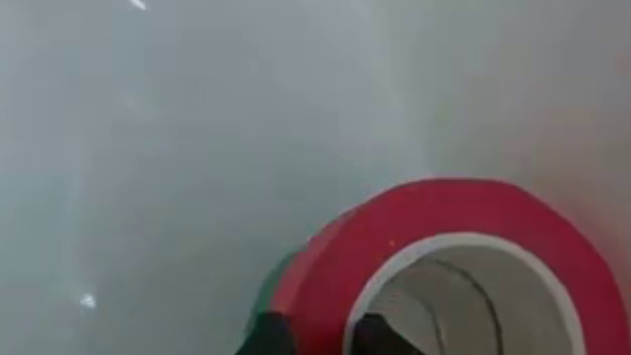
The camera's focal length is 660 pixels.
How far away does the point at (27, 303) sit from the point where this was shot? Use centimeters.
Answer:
The depth is 13.6cm.
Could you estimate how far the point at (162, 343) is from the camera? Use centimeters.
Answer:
About 14.1cm.
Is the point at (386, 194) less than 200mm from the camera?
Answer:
yep
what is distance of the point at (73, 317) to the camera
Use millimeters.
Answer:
The point at (73, 317) sits about 138mm away.
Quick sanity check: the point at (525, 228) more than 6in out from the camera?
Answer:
nope
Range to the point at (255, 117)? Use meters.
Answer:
Approximately 0.161m.
